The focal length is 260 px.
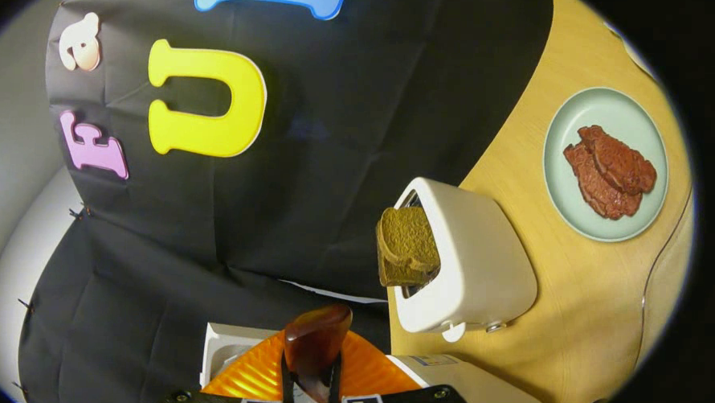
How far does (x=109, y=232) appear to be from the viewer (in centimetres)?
59.0

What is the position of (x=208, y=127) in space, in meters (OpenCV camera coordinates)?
(-0.316, -0.193, 0.478)

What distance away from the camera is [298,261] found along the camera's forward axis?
75.1 cm

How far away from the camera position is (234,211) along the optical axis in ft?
2.042

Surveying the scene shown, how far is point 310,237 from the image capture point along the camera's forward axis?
69.4cm

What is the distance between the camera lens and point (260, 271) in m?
0.779

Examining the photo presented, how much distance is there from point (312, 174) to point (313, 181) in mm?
19

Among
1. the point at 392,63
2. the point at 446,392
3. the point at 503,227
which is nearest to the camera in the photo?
the point at 446,392

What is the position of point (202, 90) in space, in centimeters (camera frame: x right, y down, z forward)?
(-30.8, -27.5, 42.6)

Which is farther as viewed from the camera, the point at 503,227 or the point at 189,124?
the point at 189,124

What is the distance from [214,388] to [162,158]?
657 mm

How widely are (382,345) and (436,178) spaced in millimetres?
617

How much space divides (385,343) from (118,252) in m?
1.016

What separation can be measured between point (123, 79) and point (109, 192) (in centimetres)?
41.4

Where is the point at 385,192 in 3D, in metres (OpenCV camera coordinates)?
(0.066, -0.024, 0.611)

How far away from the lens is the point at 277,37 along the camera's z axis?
373 millimetres

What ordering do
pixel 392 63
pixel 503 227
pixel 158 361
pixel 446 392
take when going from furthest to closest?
pixel 158 361 → pixel 392 63 → pixel 503 227 → pixel 446 392

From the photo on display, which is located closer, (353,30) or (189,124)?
(353,30)

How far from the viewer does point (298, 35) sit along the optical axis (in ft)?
1.229

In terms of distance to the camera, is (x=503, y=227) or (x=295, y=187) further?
(x=295, y=187)

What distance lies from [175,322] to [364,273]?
705mm

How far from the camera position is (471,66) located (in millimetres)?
410

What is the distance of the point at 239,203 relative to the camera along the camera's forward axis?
60.7 centimetres
